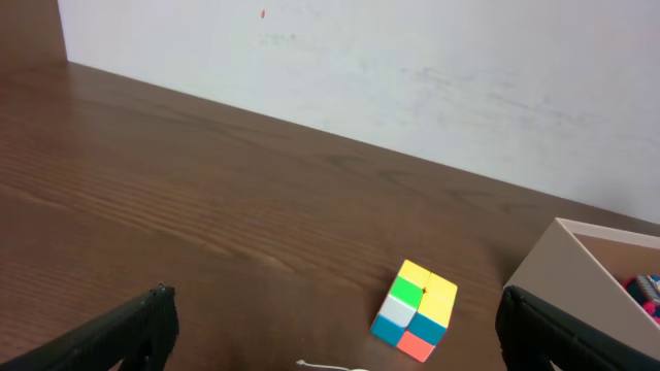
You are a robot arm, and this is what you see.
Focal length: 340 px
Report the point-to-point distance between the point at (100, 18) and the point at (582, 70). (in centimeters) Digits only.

80.6

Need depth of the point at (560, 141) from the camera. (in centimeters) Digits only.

57.2

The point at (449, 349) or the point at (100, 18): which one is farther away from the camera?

point at (100, 18)

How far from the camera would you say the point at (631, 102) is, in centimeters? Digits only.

52.5

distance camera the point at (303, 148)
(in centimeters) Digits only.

54.8

